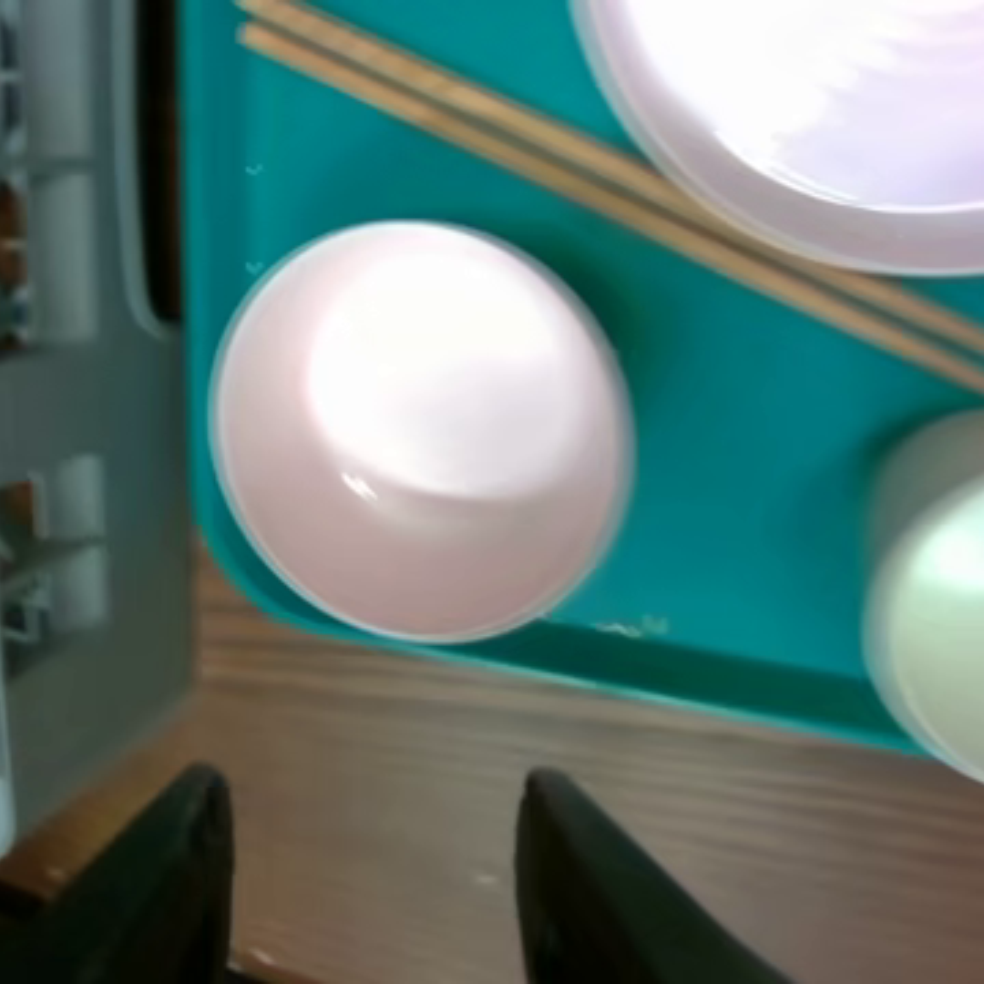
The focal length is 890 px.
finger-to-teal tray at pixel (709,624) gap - 21.4 cm
